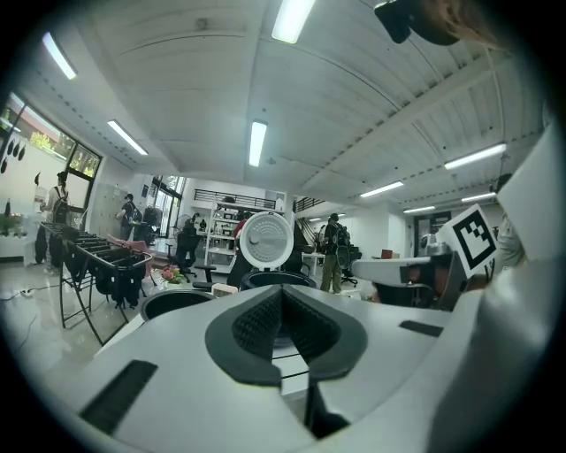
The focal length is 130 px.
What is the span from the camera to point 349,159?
7.686ft

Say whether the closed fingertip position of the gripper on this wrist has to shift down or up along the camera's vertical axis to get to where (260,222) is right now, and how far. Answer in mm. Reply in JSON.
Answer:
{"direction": "up", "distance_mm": 51}

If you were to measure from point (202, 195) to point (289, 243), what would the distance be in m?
4.670

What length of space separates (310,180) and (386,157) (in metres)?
2.034

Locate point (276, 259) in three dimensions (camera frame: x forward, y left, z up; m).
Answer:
(0.637, 0.024, -0.184)

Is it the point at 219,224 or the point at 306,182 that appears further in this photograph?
the point at 306,182

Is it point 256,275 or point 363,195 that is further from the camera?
point 363,195

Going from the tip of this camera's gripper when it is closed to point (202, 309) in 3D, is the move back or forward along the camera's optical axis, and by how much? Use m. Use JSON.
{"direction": "back", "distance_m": 0.047}

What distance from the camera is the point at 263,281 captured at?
547 mm

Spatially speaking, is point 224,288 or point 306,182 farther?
point 306,182

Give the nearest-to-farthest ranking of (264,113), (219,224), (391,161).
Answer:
1. (264,113)
2. (391,161)
3. (219,224)

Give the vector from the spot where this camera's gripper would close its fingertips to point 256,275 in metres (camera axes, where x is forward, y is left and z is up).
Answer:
(0.421, 0.110, -0.172)

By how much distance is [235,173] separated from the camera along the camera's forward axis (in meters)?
3.614

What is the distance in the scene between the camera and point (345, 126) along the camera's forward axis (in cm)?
171.0

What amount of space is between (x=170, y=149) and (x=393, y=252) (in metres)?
7.453

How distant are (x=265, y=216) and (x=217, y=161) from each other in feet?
10.271

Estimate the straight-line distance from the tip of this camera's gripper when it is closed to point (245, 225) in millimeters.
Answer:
494

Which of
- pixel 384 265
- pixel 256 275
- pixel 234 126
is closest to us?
pixel 384 265

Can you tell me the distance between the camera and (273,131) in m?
2.022

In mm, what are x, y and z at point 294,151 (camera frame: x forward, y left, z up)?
(2557, -264, 1453)

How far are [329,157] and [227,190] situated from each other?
346.1 cm

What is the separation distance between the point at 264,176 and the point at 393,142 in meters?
3.191

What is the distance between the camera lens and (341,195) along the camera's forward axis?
4.515 meters

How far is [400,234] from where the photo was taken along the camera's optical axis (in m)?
4.239

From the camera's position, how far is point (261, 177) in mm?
3851

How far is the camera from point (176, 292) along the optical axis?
0.358 metres

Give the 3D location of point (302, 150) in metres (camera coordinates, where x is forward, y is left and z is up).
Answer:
(2.511, -0.423, 1.453)
